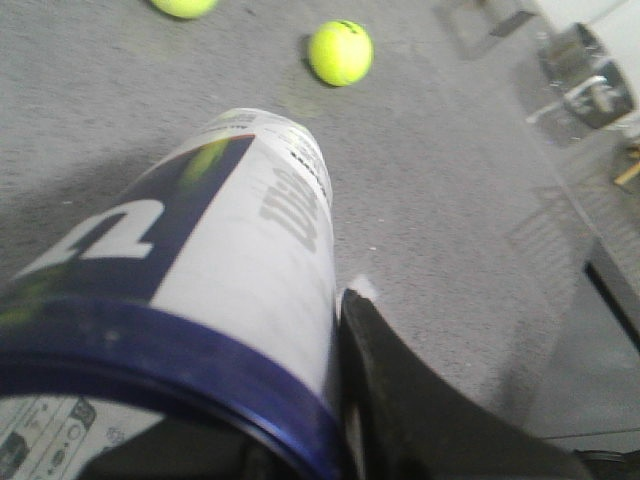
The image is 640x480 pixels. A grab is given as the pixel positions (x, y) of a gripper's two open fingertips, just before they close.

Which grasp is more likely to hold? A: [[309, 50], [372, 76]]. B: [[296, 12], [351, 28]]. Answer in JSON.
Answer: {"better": "A", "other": "misses"}

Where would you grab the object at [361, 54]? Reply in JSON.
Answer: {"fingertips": [[317, 18], [365, 87]]}

